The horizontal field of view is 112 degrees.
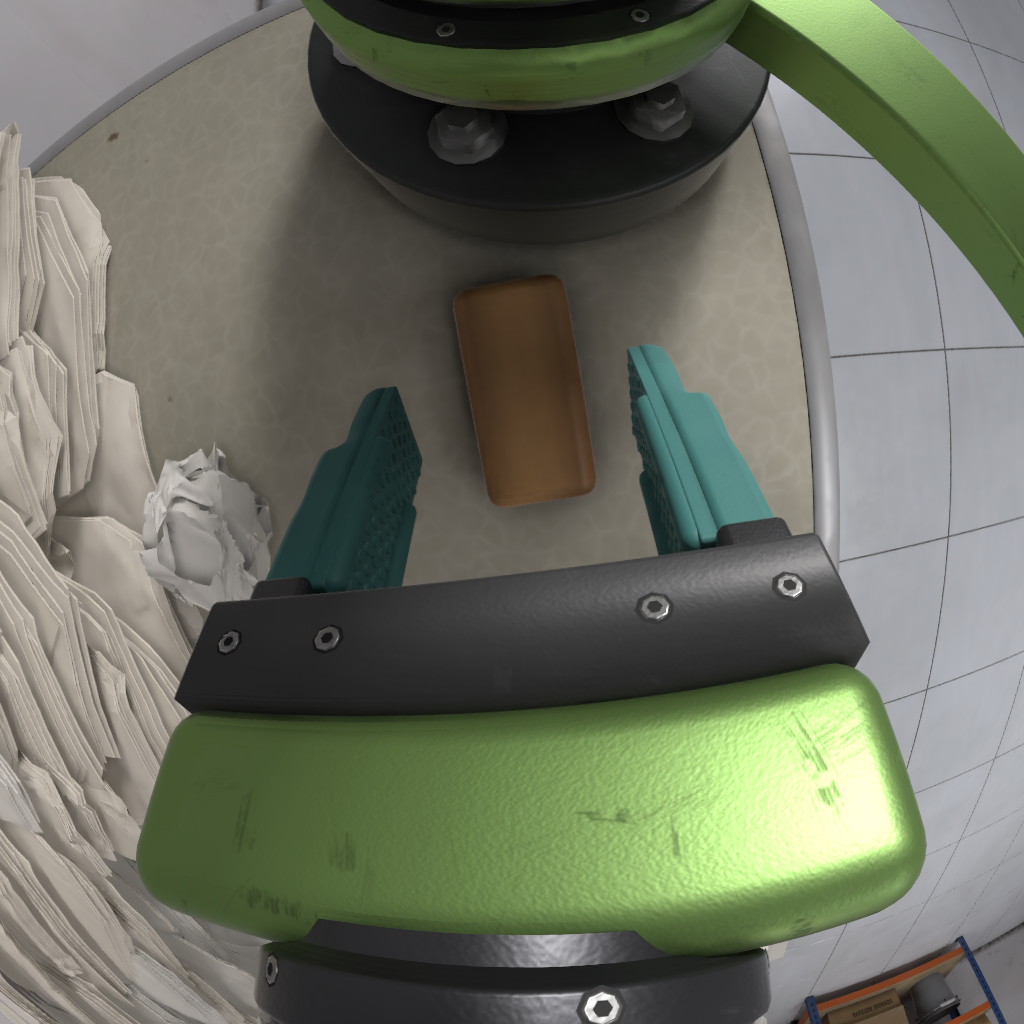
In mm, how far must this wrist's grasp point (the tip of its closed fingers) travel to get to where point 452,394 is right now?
62

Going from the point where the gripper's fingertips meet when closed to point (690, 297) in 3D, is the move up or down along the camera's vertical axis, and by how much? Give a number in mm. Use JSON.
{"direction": "up", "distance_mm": 53}

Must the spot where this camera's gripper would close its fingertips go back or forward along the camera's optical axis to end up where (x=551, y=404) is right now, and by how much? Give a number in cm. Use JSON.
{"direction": "forward", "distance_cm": 2.4}

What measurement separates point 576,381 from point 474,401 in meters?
0.036

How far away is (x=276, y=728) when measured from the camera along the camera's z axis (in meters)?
0.057

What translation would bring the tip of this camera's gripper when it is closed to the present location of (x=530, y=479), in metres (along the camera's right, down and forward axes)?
(0.005, 0.020, 0.031)

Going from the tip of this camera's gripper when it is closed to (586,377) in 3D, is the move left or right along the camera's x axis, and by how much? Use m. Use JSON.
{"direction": "right", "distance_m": 0.027}

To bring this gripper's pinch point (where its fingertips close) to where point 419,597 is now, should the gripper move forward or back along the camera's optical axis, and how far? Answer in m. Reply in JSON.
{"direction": "back", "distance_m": 0.080}

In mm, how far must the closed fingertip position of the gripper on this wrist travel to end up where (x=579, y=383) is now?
34

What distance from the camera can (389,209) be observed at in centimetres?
18.7

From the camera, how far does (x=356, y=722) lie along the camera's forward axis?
57mm

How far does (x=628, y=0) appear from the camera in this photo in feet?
0.253

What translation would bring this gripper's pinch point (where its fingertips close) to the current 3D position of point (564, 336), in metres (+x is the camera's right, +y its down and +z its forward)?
(0.016, -0.028, 0.018)

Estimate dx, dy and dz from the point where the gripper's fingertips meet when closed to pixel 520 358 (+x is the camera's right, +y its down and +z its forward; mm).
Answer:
(1, -21, 21)

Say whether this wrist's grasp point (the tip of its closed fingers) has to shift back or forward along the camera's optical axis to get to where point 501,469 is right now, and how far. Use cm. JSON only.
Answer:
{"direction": "forward", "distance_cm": 3.1}

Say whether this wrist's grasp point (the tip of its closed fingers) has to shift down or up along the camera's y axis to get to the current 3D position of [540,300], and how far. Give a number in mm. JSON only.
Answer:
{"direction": "up", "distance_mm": 40}

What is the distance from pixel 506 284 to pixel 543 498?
7.6 centimetres

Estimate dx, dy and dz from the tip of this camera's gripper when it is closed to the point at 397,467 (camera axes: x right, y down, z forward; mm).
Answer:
(-33, 19, -12)

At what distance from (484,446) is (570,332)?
1.94 inches

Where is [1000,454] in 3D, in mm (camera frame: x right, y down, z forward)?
(1086, -128, 801)
